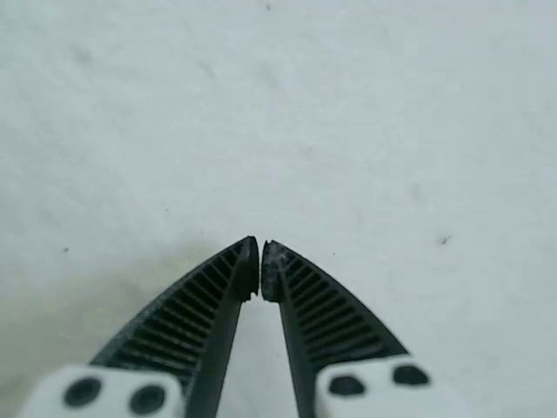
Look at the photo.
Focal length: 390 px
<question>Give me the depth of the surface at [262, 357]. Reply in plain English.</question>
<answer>About 15.0 cm.</answer>
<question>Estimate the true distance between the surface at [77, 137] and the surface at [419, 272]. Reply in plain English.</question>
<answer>Around 14.5 cm, point to point.</answer>
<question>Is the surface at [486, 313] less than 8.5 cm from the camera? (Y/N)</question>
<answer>N</answer>
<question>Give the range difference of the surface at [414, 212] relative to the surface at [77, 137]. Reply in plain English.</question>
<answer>by 2.7 cm</answer>
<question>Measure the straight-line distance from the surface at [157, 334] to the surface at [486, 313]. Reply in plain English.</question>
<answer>roughly 14.7 cm</answer>
